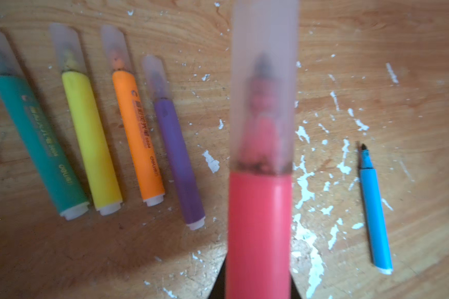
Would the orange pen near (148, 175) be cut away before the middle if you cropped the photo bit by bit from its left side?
yes

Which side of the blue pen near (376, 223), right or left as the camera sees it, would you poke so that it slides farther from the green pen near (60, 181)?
left

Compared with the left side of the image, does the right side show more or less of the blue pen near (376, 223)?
more

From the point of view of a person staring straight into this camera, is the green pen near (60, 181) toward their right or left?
right

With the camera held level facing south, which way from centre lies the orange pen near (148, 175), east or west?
east

